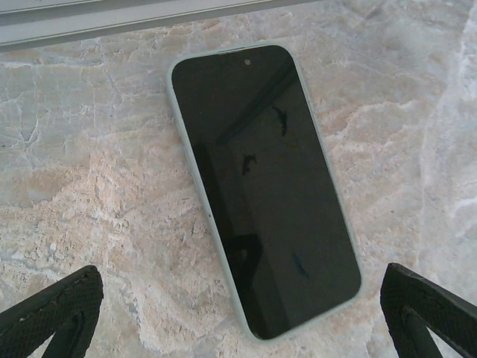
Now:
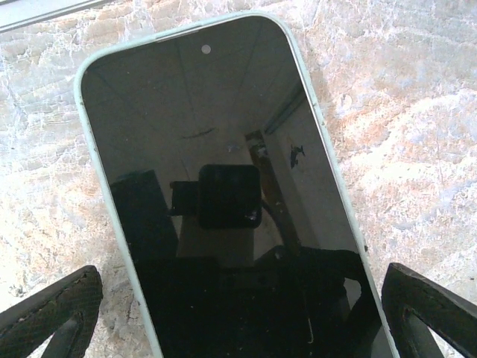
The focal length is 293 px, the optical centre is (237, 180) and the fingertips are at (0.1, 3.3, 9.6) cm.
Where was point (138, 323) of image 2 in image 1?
[199, 236]
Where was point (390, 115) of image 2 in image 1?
[347, 112]
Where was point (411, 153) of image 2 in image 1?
[358, 136]
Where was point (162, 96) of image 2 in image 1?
[220, 88]
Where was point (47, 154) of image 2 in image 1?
[135, 121]
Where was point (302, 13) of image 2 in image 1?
[297, 46]
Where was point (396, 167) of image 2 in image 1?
[350, 144]
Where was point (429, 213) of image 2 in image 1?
[369, 172]
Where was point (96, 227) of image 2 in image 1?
[170, 172]
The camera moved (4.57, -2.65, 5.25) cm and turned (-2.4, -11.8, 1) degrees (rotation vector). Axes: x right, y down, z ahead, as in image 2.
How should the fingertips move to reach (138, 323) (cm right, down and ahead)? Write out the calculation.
Same point in image 1: (199, 236)
Lens distortion: small
Without the rotation = (199, 236) rotated by (2.4, 11.8, -1) degrees = (261, 223)
Shift in x = 261 − 138 = 123 px
Pixels from centre = 261 − 237 = 24 px
Depth = (focal length × move right − pixels from centre × move ahead) / shift = (293 × 4.57 − 24 × 5.25) / 123 = (1339.01 − 126) / 123 = 1213.01 / 123 = 9.9 cm
Right of the camera = (x − centre x) × depth / focal length = (138 − 237) × 9.9 / 293 = -3.3 cm
Down from the camera = (y − centre y) × depth / focal length = (323 − 180) × 9.9 / 293 = 4.8 cm
From the fingertips = (right, down, depth) − fingertips = (-3.3, 4.8, 9.9) − (0.1, 3.3, 9.6) = (-3.4, 1.5, 0.3) cm
Between the fingers? maybe
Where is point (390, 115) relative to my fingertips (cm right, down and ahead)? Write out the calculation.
Same point in image 1: (347, 112)
Lens distortion: small
Without the rotation = (347, 112) rotated by (2.4, 11.8, -1) degrees = (423, 88)
Shift in x = 423 − 390 = 33 px
Pixels from centre = 423 − 237 = 186 px
Depth = (focal length × move right − pixels from centre × move ahead) / shift = (293 × 4.57 − 186 × 5.25) / 33 = (1339.01 − 976.5) / 33 = 362.51 / 33 = 11.0 cm
Right of the camera = (x − centre x) × depth / focal length = (390 − 237) × 11.0 / 293 = 5.7 cm
Down from the camera = (y − centre y) × depth / focal length = (115 − 180) × 11.0 / 293 = -2.4 cm
From the fingertips = (right, down, depth) − fingertips = (5.7, -2.4, 11.0) − (0.1, 3.3, 9.6) = (5.6, -5.7, 1.4) cm
Between the fingers? no
